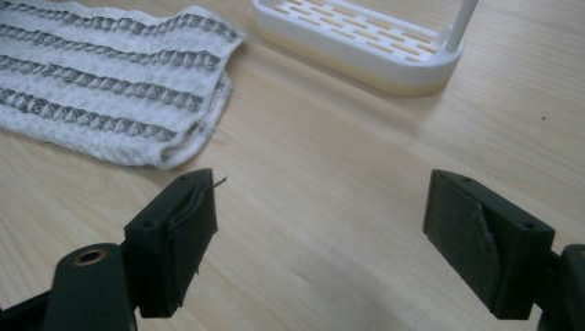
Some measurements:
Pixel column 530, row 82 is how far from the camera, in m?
That's 0.206 m.
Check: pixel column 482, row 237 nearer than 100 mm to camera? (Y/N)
Y
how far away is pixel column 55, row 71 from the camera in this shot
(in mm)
Looks like 228 mm.
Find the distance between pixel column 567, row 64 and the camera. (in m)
Approximately 0.215 m.
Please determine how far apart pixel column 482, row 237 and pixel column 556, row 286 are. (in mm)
approx 16 mm
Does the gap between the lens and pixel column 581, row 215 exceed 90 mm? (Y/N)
Y
